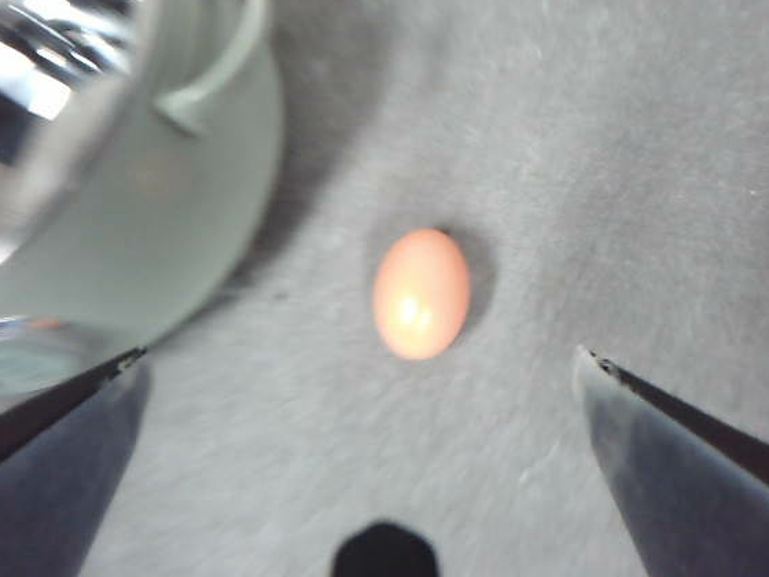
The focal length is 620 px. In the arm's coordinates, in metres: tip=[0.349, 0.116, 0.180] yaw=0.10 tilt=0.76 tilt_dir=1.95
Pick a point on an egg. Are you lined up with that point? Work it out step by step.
Egg: pixel (422, 293)
Spot straight below the gripper: (462, 422)
Gap right in the picture ≈ -0.011 m
Gap up in the picture ≈ 0.050 m
Picture right, in the arm's axes = (cos(yaw), sin(yaw)) = (cos(0.10), sin(0.10)) = (0.995, 0.100)
Picture up, in the arm's axes = (-sin(yaw), cos(yaw)) = (-0.100, 0.995)
Move = gap right × picture right + gap up × picture up = -0.011 × (0.995, 0.100) + 0.050 × (-0.100, 0.995) = (-0.016, 0.049) m
New position = tip + move = (0.349, 0.116) + (-0.016, 0.049) = (0.333, 0.165) m
Length of the move = √((-0.016)² + 0.049²) = 0.052 m
Lined up (within 0.02 m)? 0.052 ≥ 0.02, so no
